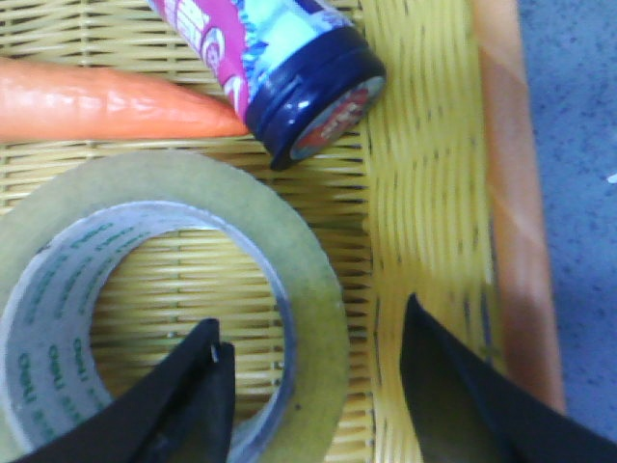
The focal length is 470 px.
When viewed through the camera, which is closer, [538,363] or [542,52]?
[538,363]

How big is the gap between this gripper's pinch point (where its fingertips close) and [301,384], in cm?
1.8

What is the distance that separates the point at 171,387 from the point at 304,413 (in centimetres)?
5.6

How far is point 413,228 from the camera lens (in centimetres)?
15.5

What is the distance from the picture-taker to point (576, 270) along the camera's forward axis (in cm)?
18.8

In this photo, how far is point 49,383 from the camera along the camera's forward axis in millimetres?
144

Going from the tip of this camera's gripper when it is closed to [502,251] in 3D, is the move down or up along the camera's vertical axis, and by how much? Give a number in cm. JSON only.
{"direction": "up", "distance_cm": 2.4}

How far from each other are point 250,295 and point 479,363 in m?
0.110

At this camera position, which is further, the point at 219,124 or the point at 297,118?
the point at 219,124

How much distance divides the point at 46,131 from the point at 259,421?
12.2 centimetres

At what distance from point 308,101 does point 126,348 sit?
0.376ft

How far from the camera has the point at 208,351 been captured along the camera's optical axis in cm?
9.6

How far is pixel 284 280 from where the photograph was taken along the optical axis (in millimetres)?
133

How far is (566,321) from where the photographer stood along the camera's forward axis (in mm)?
185

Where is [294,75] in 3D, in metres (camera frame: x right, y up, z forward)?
(-0.003, 0.043, 0.141)

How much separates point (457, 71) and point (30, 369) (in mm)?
150

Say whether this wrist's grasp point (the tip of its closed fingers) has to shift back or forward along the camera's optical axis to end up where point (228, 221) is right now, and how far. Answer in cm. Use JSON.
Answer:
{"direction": "forward", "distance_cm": 2.0}

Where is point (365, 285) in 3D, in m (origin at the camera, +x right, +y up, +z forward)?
(0.023, -0.025, 0.180)

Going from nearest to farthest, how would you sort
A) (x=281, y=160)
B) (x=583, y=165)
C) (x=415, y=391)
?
(x=415, y=391) < (x=281, y=160) < (x=583, y=165)

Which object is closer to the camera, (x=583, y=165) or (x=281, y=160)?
(x=281, y=160)

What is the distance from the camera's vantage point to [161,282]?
0.609ft

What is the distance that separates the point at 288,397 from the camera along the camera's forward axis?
129 mm

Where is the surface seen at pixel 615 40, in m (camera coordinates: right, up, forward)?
(0.131, 0.076, 0.202)

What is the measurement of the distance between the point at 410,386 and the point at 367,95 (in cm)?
9.5

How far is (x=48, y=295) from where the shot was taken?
14.5 cm

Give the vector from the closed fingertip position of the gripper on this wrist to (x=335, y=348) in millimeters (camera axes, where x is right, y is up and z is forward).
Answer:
(5, -3, 14)

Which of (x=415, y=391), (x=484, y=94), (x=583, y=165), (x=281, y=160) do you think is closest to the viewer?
(x=415, y=391)
